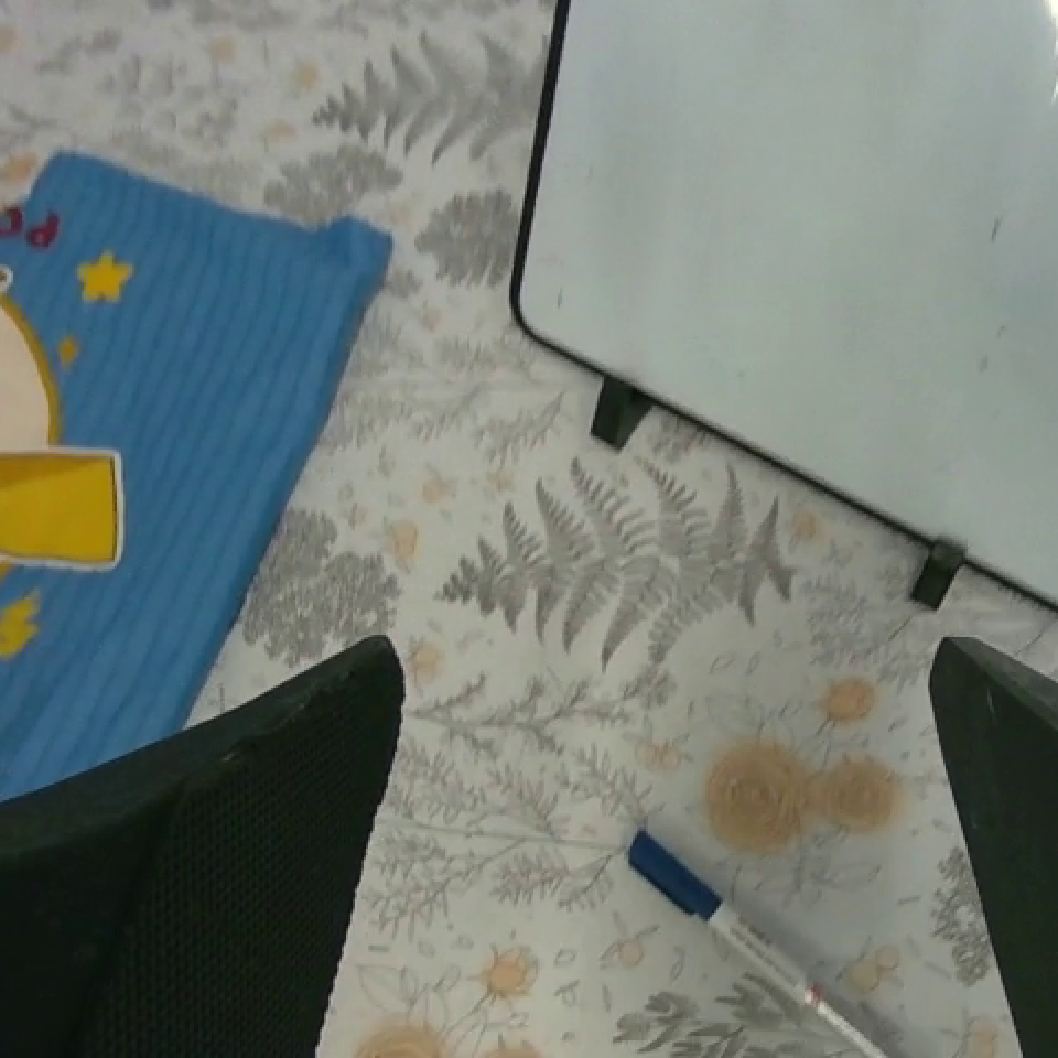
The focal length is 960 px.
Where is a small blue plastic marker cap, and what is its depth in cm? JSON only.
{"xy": [655, 865], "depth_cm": 36.8}
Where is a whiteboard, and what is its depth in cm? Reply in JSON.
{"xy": [966, 241], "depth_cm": 33.4}
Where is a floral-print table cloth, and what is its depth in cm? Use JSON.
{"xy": [655, 627], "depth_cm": 41.5}
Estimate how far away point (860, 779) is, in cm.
38.8
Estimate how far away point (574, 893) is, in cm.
37.5
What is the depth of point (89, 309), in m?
0.465
